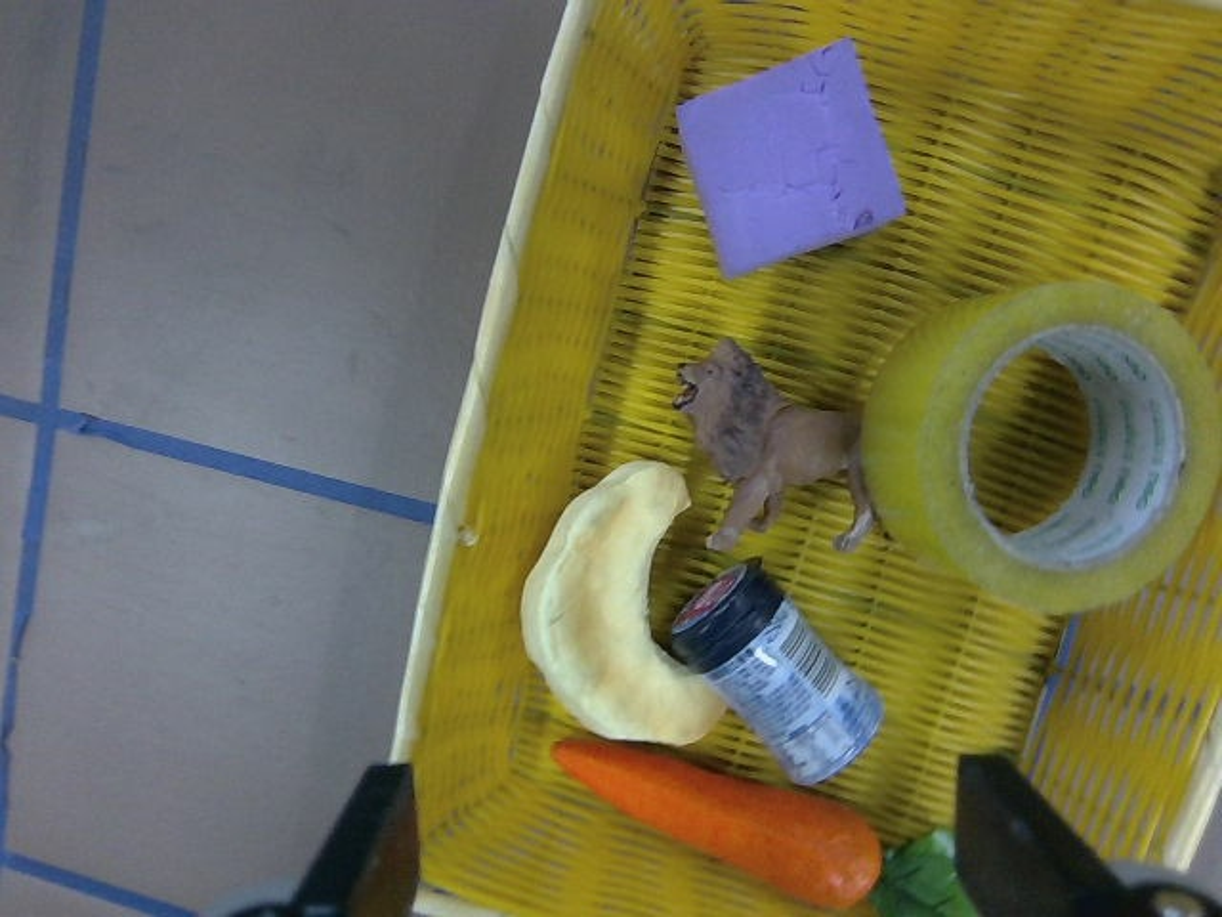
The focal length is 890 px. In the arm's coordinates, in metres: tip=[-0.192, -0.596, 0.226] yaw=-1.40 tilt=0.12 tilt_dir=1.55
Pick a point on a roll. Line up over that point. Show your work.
Roll: at (1138, 501)
Going straight down, the gripper lands at: (708, 554)
Gap right in the picture ≈ 0.152 m
Gap up in the picture ≈ 0.029 m
Picture right, in the arm's axes = (cos(yaw), sin(yaw)) = (cos(-1.40), sin(-1.40)) = (0.170, -0.985)
Picture up, in the arm's axes = (-sin(yaw), cos(yaw)) = (0.985, 0.170)
Move = gap right × picture right + gap up × picture up = 0.152 × (0.170, -0.985) + 0.029 × (0.985, 0.170) = (0.054, -0.145) m
New position = tip + move = (-0.192, -0.596) + (0.054, -0.145) = (-0.138, -0.741) m
Distance to move = √(0.054² + (-0.145)²) = 0.155 m
Lined up before moving (within 0.02 m)? 0.155 ≥ 0.02, so no
